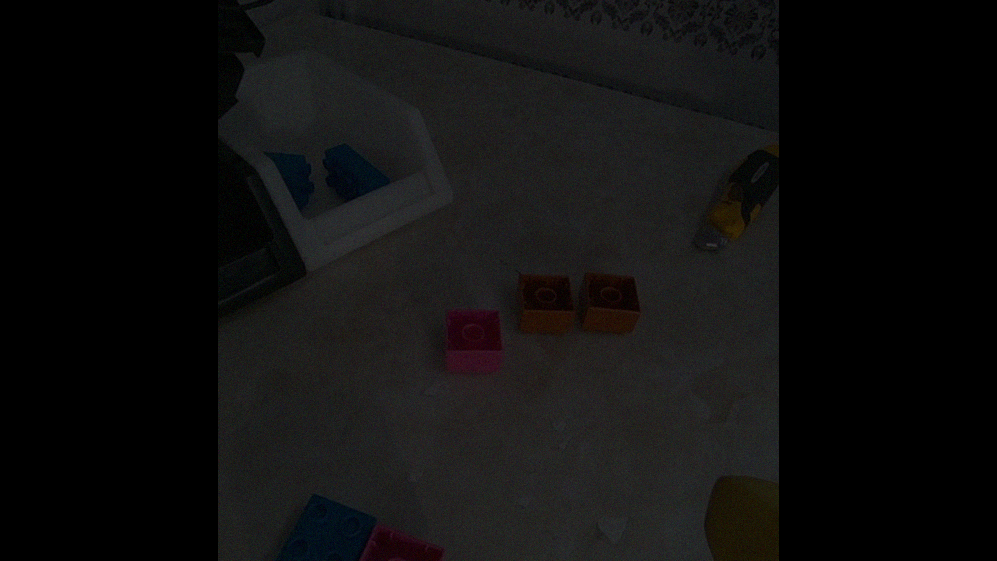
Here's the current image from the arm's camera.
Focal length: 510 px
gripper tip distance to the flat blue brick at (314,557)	6 in
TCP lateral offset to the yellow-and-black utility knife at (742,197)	right: 9 in
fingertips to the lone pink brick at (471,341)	8 in
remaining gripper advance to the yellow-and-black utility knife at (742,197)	13 in
